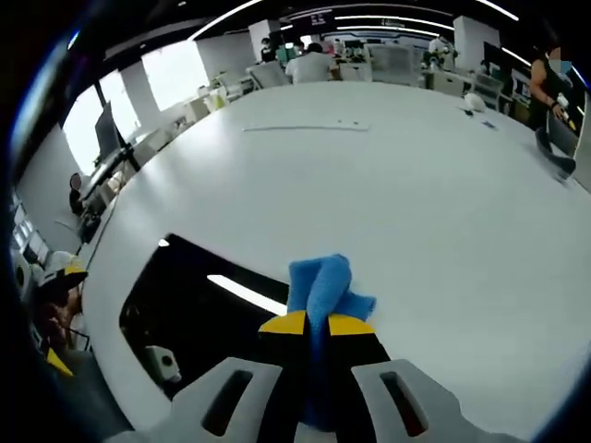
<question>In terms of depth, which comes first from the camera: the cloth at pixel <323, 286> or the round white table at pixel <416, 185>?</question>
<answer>the cloth</answer>
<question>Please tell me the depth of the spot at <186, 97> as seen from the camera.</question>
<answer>337.4 cm</answer>
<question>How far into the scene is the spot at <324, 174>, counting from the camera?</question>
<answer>24.0 cm</answer>
